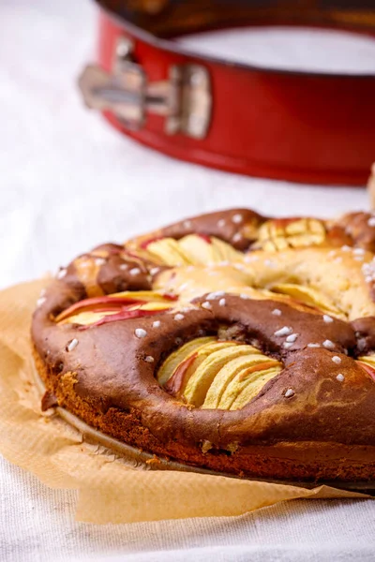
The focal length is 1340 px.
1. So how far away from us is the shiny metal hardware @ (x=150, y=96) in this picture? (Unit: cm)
76.4 cm.
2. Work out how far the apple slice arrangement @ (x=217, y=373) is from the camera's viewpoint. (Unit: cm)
The depth is 51.1 cm.
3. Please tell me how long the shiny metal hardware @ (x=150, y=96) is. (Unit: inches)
around 3.0 in
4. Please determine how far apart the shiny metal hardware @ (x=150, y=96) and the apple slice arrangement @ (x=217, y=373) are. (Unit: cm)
Straight line: 29.1 cm.
